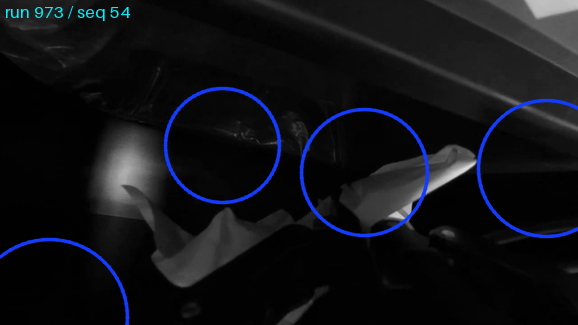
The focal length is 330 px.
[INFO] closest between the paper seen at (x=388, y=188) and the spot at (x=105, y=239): The paper seen at (x=388, y=188)
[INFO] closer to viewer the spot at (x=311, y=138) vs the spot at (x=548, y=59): The spot at (x=548, y=59)
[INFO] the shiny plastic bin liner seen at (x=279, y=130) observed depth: 48.9 centimetres
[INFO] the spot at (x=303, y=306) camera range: 11.8 centimetres
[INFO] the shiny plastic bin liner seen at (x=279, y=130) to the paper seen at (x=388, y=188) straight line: 35.1 centimetres
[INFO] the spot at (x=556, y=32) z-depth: 10.2 centimetres
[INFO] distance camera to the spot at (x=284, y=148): 49.7 centimetres
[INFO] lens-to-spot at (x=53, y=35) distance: 18.4 centimetres
